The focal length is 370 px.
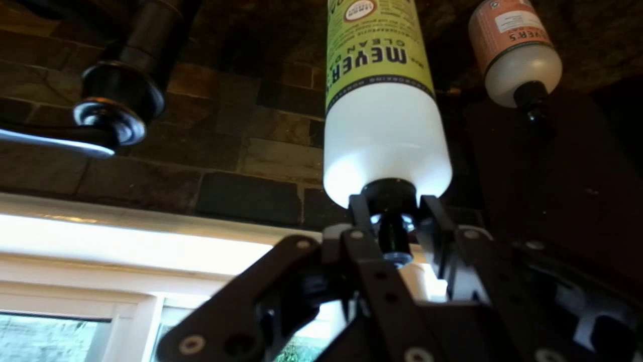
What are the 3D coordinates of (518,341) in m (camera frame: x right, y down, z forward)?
(0.038, 0.032, 0.073)

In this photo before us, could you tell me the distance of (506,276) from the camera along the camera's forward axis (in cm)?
9.8

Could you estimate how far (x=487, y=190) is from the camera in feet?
1.240

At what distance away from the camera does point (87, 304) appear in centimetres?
35.9

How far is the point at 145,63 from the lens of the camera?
0.275 metres

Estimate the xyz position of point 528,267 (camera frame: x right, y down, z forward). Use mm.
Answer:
(65, 27, 116)

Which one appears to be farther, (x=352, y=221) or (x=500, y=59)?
(x=500, y=59)

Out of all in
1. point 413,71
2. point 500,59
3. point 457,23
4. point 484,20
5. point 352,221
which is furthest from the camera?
point 457,23

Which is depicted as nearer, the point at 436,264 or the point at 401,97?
the point at 436,264

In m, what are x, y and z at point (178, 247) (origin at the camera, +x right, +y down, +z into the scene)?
(-0.127, 0.057, 0.323)

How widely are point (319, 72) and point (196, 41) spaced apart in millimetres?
157

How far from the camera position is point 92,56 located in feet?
1.343

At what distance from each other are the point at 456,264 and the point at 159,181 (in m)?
0.295

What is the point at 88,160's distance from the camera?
0.341 metres

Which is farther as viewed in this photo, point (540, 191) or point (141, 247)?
point (540, 191)

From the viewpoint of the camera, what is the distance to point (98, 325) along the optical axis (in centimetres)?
39.6

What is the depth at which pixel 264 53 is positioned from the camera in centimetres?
47.4

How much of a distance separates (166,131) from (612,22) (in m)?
0.517

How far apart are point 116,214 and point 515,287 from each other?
0.974ft

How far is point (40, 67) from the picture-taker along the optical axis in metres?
0.384

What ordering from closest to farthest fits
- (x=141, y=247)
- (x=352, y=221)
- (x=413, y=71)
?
1. (x=352, y=221)
2. (x=413, y=71)
3. (x=141, y=247)

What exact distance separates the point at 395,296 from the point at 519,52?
338 millimetres

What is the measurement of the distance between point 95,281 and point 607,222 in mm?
485
